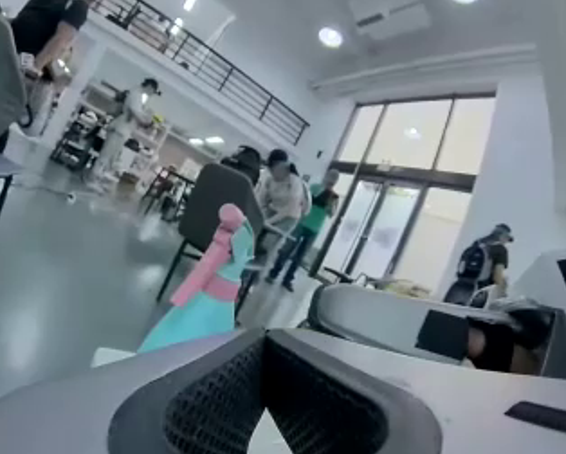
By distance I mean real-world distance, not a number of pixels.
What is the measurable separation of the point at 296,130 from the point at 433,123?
11.239 feet

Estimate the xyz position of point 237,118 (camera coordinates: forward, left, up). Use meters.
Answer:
(6.004, 1.062, 2.555)

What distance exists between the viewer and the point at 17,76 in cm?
44.9

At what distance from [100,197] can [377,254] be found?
4467 millimetres

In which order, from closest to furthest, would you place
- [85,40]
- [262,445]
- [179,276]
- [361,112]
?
[262,445]
[179,276]
[85,40]
[361,112]

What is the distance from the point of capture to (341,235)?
5636 millimetres

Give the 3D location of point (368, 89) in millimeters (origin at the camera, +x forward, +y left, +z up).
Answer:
(5822, -2060, 3196)

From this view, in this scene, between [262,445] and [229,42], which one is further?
[229,42]

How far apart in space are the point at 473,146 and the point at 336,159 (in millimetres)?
3075

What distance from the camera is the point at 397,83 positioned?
516.5 centimetres

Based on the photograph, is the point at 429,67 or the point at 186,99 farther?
the point at 186,99

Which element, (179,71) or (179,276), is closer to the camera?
(179,276)

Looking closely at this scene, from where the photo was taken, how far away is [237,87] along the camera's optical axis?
590.6cm

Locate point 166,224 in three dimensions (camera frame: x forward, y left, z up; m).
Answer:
(3.433, 1.536, 0.017)

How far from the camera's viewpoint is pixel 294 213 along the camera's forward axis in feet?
8.415

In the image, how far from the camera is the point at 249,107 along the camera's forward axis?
20.338 ft

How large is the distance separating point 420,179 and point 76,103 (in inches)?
258.89

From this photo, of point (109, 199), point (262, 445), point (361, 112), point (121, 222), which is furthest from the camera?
point (361, 112)

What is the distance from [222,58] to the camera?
549.7cm

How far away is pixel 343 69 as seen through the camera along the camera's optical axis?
20.512 feet

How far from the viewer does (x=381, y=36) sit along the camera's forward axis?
4.883 metres

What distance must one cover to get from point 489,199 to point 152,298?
4.226 metres

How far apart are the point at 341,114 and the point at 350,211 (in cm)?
268.2
